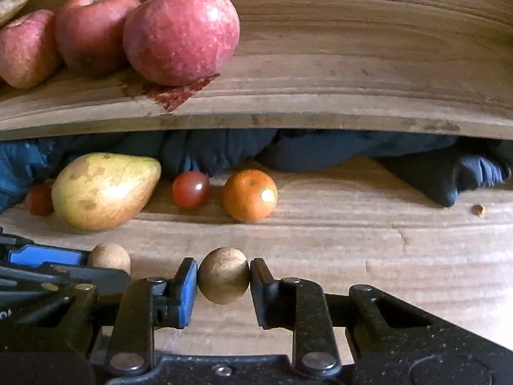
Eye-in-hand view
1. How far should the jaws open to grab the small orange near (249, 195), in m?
around 0.034 metres
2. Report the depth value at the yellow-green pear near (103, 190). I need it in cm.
around 18.6 centimetres
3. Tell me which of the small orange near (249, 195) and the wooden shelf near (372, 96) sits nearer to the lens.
the wooden shelf
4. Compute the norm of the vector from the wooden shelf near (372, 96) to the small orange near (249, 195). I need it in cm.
around 9.1 centimetres
